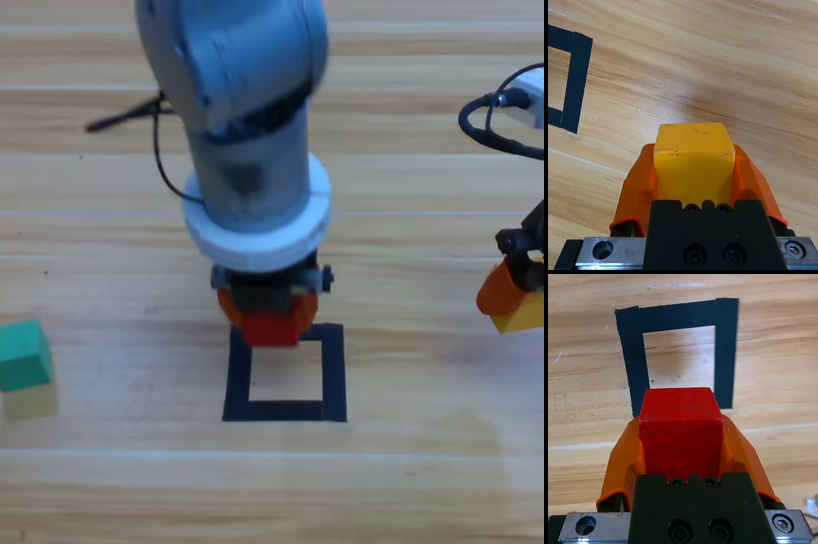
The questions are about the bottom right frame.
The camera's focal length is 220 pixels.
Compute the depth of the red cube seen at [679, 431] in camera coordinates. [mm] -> 112mm.
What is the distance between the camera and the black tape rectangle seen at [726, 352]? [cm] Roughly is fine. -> 20cm.
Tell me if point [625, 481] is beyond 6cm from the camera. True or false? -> True.
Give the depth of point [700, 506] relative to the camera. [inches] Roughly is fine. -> 3in.
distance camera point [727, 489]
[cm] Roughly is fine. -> 8cm.
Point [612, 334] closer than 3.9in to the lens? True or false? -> False.
